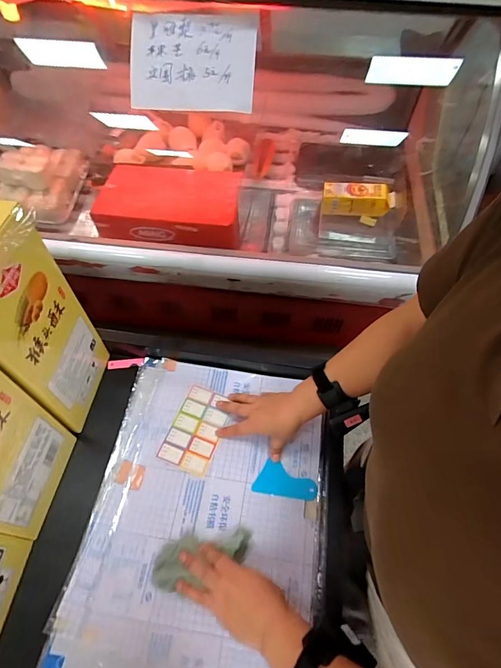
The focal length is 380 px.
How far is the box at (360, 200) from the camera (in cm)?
115.2
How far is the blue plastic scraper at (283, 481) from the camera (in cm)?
61.1
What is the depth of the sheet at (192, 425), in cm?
66.1
